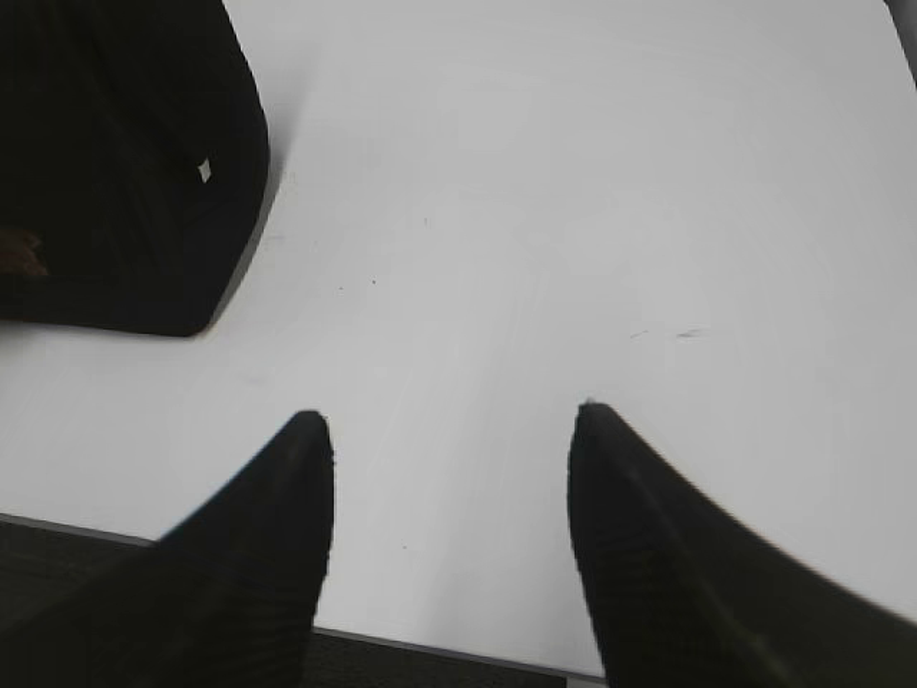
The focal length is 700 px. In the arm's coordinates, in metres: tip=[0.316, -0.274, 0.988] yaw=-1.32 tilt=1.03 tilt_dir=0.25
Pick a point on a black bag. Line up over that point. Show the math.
Black bag: pixel (122, 159)
Spot straight below the gripper: (448, 665)
Error right in the image ≈ -0.136 m
Error up in the image ≈ 0.179 m
Image right, in the arm's axes = (cos(yaw), sin(yaw)) = (cos(-1.32), sin(-1.32)) = (0.248, -0.969)
Image up, in the arm's axes = (-sin(yaw), cos(yaw)) = (0.969, 0.248)
Move = error right × image right + error up × image up = -0.136 × (0.248, -0.969) + 0.179 × (0.969, 0.248) = (0.140, 0.176) m
New position = tip + move = (0.316, -0.274) + (0.140, 0.176) = (0.456, -0.098) m
Length of the move = √(0.140² + 0.176²) = 0.225 m
Already lined up (within 0.02 m)? 0.225 ≥ 0.02, so no
